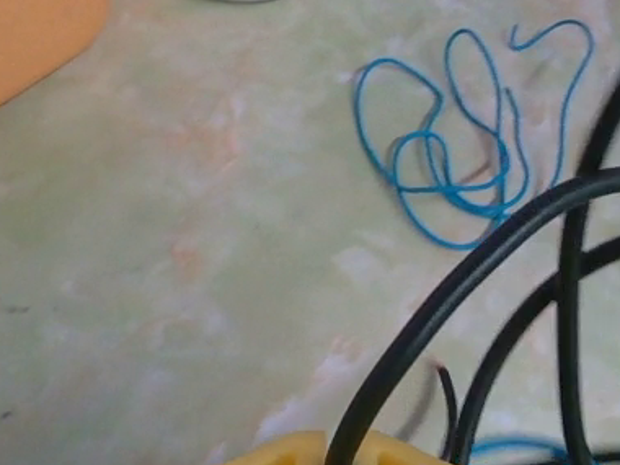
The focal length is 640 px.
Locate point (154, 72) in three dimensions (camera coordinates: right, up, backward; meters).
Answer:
(-0.058, 0.060, -0.242)

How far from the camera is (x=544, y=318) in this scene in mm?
217

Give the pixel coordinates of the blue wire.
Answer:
[442,183]

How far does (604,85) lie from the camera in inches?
11.55

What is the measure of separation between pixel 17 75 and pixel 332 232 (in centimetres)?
11.4

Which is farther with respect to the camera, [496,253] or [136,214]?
[136,214]

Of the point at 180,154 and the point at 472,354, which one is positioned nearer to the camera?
the point at 472,354

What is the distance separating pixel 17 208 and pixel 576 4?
0.932 feet

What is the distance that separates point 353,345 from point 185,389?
0.171ft

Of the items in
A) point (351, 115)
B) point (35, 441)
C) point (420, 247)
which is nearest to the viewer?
point (35, 441)

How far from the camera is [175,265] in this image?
201 millimetres

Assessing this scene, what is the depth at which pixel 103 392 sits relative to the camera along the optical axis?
0.577 ft

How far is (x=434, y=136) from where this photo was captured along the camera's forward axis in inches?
9.78

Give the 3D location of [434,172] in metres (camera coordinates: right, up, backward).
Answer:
(0.047, 0.023, -0.241)

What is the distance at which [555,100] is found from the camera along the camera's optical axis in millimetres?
280

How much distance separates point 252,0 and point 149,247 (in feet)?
0.422

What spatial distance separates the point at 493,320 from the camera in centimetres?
21.2

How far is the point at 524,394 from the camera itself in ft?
0.655
